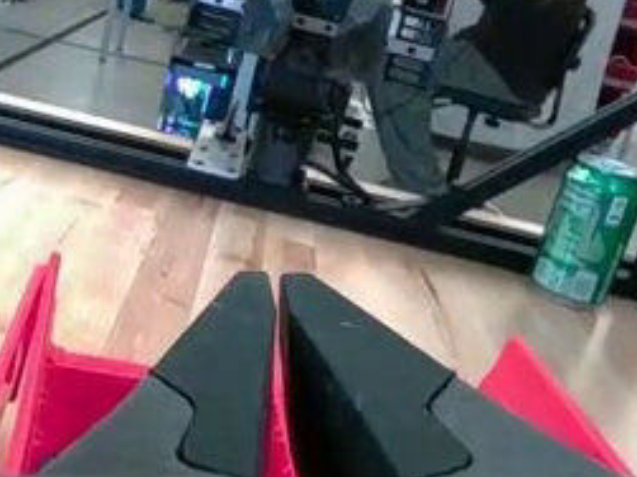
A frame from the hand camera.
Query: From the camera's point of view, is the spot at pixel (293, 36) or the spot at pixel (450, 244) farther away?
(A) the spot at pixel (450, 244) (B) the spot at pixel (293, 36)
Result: (A) the spot at pixel (450, 244)
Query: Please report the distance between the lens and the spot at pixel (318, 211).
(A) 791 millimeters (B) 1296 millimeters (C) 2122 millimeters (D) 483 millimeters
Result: (A) 791 millimeters
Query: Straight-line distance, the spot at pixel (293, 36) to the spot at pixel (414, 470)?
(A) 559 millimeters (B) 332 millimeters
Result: (A) 559 millimeters
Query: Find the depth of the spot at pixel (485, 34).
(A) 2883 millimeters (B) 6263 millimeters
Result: (A) 2883 millimeters
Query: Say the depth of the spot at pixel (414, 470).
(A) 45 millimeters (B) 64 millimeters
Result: (B) 64 millimeters
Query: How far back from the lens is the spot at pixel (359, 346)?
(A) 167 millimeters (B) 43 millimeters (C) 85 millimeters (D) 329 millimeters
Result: (C) 85 millimeters
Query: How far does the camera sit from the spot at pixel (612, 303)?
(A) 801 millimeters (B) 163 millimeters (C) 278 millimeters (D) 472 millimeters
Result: (A) 801 millimeters
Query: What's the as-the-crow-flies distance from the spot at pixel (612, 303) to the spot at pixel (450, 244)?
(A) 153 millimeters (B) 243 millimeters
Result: (A) 153 millimeters
